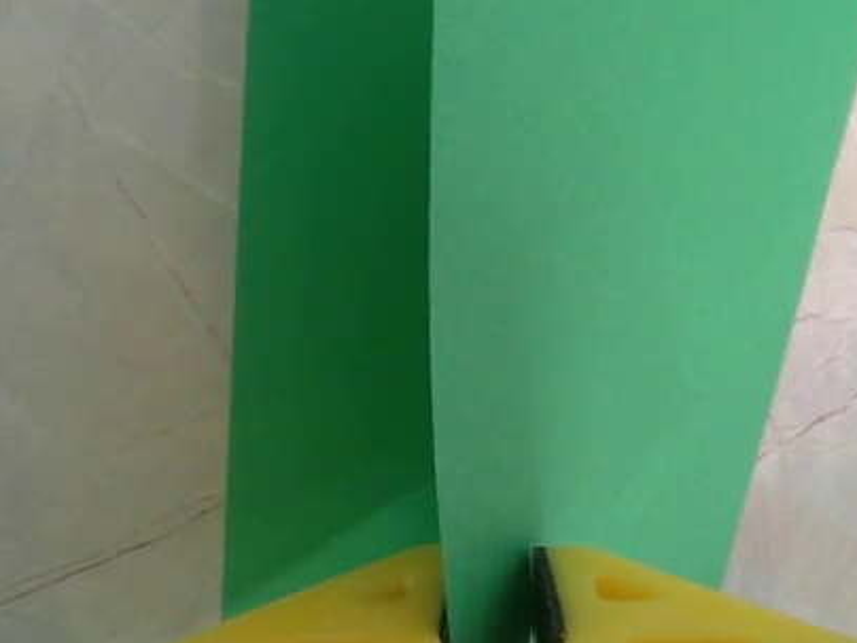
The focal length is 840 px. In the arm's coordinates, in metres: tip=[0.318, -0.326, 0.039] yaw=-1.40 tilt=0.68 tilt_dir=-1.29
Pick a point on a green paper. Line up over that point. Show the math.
Green paper: at (329, 433)
Where the gripper would land: (502, 587)
Error right in the picture ~ -0.010 m
Error up in the picture ~ 0.015 m
Picture right, in the arm's axes = (cos(yaw), sin(yaw)) = (cos(-1.40), sin(-1.40)) = (0.170, -0.985)
Picture up, in the arm's axes = (-sin(yaw), cos(yaw)) = (0.985, 0.170)
Move = error right * picture right + error up * picture up = -0.010 * (0.170, -0.985) + 0.015 * (0.985, 0.170) = (0.013, 0.012) m
Goal = tip + move = (0.318, -0.326) + (0.013, 0.012) = (0.331, -0.314) m
Distance to move = sqrt(0.013**2 + 0.012**2) = 0.018 m
Lined up before moving (within 0.02 m)? 0.018 < 0.02, so yes
